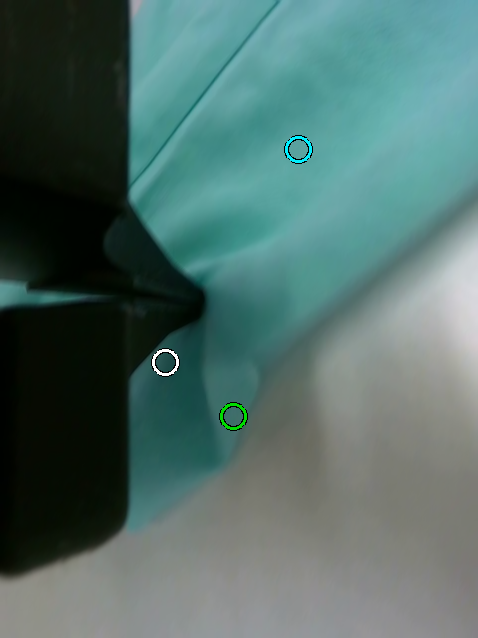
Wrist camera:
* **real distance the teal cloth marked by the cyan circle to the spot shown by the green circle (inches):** 3.7
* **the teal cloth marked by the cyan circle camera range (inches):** 5.3
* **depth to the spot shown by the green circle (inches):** 5.1
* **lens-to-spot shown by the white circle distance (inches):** 5.8
